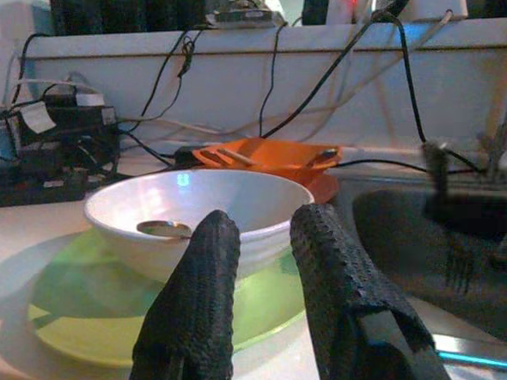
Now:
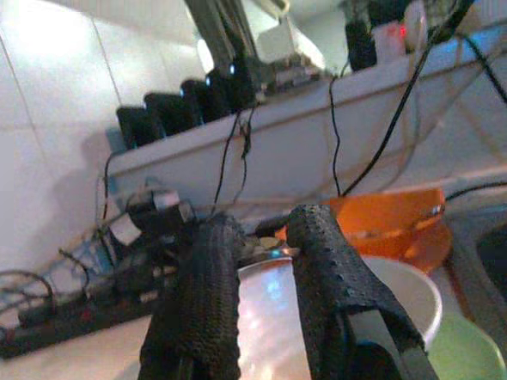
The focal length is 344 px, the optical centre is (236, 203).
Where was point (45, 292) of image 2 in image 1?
out of view
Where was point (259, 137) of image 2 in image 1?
[200, 61]
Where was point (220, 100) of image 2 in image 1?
[169, 11]
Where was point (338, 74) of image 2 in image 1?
[288, 22]
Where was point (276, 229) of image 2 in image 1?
[194, 155]
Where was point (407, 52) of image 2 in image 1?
[352, 22]
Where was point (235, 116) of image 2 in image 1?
[180, 33]
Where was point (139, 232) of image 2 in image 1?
[53, 125]
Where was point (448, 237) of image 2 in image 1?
[335, 189]
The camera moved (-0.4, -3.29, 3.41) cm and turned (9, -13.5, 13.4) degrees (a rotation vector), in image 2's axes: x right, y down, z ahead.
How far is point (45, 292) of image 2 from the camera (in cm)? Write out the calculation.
In image 1: out of view, so can't triangulate
Depth ≈ 60.9 cm
